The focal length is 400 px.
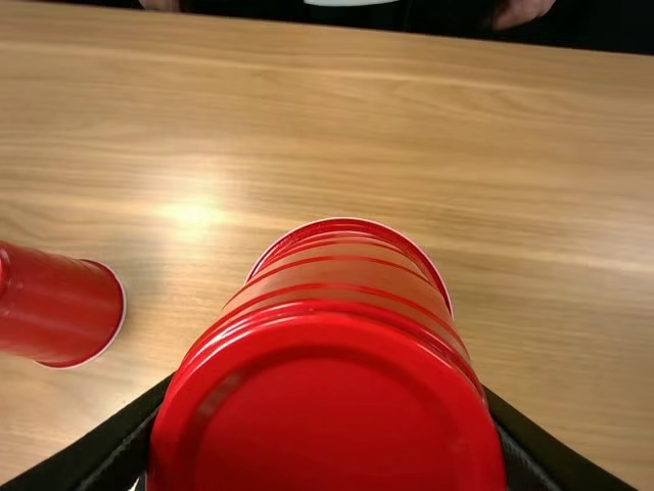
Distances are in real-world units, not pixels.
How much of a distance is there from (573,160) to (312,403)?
404mm

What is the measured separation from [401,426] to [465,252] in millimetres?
304

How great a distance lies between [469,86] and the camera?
0.403 meters

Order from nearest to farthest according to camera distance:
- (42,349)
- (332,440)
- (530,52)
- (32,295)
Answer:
(332,440), (32,295), (42,349), (530,52)

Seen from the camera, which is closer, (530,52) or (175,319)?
(175,319)

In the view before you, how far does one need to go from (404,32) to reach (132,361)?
1.437 ft

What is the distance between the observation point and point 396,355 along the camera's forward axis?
0.066 metres

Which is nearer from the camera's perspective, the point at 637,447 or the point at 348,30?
the point at 637,447

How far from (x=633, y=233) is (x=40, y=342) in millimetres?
491

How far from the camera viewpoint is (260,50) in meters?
0.426

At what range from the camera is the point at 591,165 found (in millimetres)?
371

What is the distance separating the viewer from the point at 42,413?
0.320 metres

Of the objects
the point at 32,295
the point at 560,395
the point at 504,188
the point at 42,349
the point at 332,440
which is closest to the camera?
the point at 332,440

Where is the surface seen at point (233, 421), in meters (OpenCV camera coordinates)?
(-0.016, 0.031, 0.071)

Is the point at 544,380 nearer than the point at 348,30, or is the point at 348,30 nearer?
the point at 544,380

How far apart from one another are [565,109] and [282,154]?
0.934 feet

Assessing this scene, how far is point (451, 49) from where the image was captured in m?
0.417

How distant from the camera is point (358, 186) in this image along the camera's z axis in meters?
0.373

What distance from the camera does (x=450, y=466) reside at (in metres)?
0.070

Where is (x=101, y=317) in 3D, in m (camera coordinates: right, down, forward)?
(-0.178, 0.057, 0.320)

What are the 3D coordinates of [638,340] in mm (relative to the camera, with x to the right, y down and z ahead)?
(260, 76, 321)

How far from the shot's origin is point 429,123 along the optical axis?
39.1cm

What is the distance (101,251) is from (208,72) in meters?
0.215
